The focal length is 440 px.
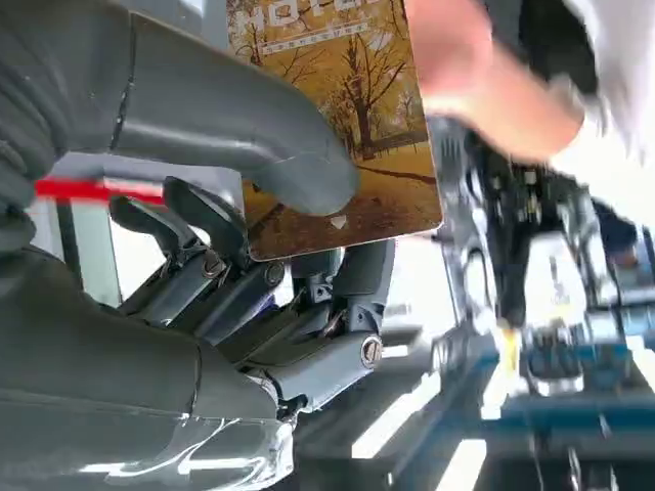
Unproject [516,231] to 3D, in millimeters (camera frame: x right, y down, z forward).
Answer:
(803, -58, 1854)

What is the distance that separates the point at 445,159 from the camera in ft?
6.25

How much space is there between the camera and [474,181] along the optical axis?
1.89 metres

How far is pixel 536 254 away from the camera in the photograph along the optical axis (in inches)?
68.93

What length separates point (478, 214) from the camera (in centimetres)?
187.8

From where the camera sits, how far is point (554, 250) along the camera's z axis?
1.75m

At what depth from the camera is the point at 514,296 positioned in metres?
1.81

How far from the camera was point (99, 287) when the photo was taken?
3.06m

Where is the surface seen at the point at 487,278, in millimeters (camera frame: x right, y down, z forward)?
(662, 138, 1806)

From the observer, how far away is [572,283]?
1739 mm

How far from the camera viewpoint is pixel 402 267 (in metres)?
7.49
